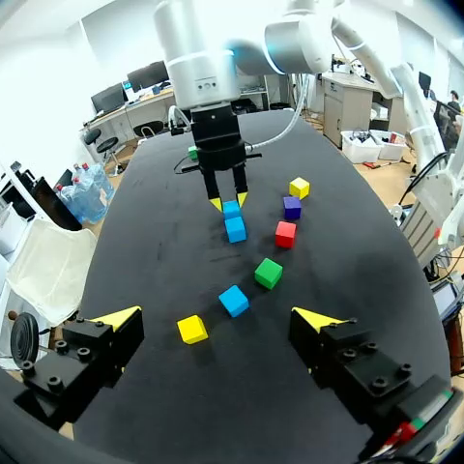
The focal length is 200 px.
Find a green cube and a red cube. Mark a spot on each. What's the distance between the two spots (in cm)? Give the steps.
Green cube: pixel (269, 271), depth ≈ 28.3 cm
Red cube: pixel (286, 231), depth ≈ 31.6 cm
Offset in the image plane ≈ 6.9 cm
Depth offset = 31.6 − 28.3 = 3.3 cm
Distance = √(offset in the image plane² + depth offset²) = √(6.9² + 3.3²) = 7.6 cm
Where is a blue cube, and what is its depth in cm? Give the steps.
Location: (232, 299)
Opposite edges: (226, 290), (242, 311)
Apparent span = √((242 − 226)² + (311 − 290)²) = 26 px
True span ≈ 3.7 cm
Distance from the camera = focal length × true span / apparent span = 200 × 3.7 / 26 = 28.5 cm
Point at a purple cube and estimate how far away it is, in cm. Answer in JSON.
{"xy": [293, 205], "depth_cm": 34.7}
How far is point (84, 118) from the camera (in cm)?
221.8
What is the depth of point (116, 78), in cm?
220.8
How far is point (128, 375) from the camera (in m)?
0.243
